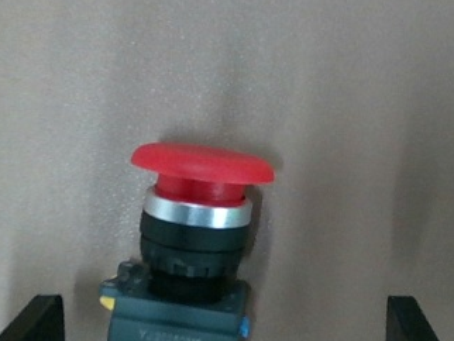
The gripper, to aim squarely at the red button located at (193, 251), must move in the image up.
The red button located at (193, 251) is at a depth of 15 centimetres.
